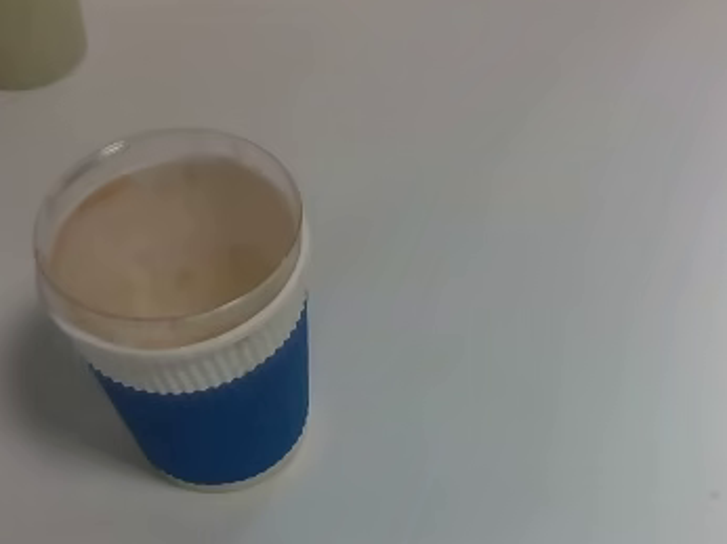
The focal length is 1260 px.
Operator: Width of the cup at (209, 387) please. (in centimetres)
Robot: 7
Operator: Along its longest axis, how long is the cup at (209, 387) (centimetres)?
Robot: 10
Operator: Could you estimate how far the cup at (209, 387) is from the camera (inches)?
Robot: 14
